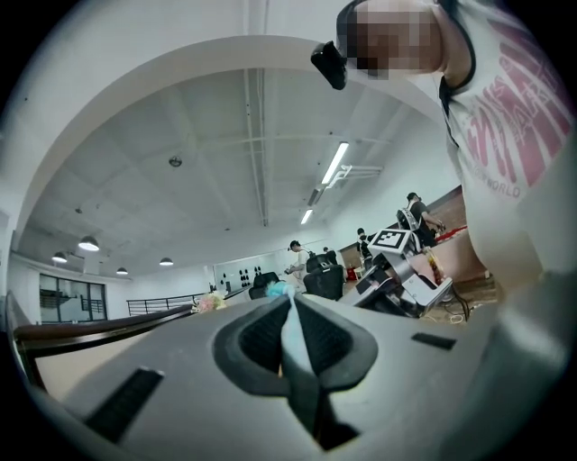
Query: What distance is there between the surface at x=185, y=160 and the surface at x=308, y=224?
Result: 5.13 m.
Query: Identify whichever of the surface at x=332, y=291 and the surface at x=182, y=176 lies farther from the camera.
Result: The surface at x=182, y=176.
Query: Give me the range from the camera to the surface at x=287, y=140.
Result: 2.49 m.
Query: Quick one: depth of the surface at x=261, y=166?
Result: 3.04 m.
Query: From where this photo was taken, how far away is the surface at x=308, y=224?
Result: 6.16 m.
Query: Please compute the straight-line distance between the surface at x=261, y=166 and the surface at x=332, y=291.
Result: 2.97 m.
